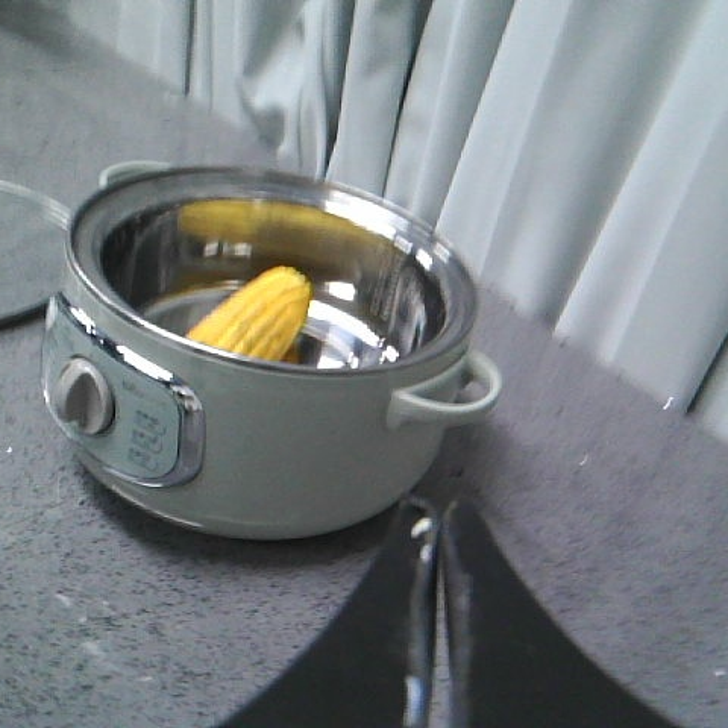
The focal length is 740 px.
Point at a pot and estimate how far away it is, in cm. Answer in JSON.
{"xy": [302, 440], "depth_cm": 37.3}
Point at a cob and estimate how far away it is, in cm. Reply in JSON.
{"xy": [257, 314], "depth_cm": 45.2}
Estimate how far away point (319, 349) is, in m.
0.53
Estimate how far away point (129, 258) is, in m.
0.44
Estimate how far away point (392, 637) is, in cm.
7.5
